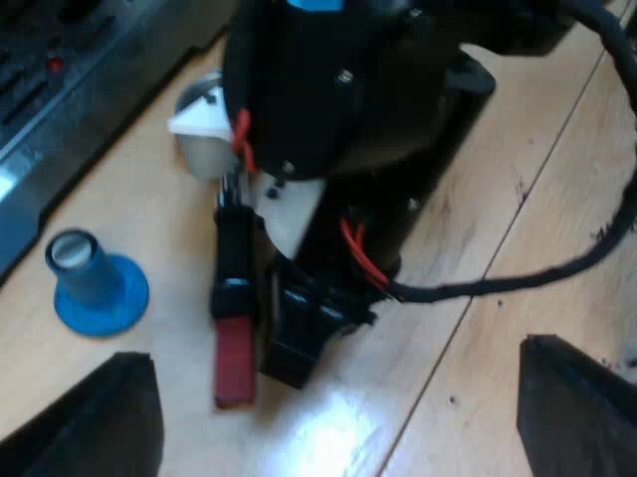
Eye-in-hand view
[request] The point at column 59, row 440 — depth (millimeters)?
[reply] 83 millimeters
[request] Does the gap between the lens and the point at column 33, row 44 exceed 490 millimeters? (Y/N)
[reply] N
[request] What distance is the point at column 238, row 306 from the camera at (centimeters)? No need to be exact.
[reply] 33 centimeters
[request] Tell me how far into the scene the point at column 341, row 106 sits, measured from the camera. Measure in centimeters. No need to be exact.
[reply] 18 centimeters
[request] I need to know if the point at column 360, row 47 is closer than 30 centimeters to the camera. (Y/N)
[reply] Y
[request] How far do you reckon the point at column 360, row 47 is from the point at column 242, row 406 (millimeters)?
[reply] 225 millimeters
